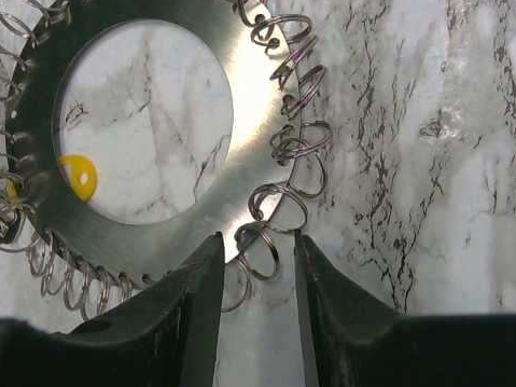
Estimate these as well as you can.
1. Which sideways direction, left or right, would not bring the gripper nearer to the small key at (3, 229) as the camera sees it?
right
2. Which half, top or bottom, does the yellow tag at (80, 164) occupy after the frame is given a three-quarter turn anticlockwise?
top
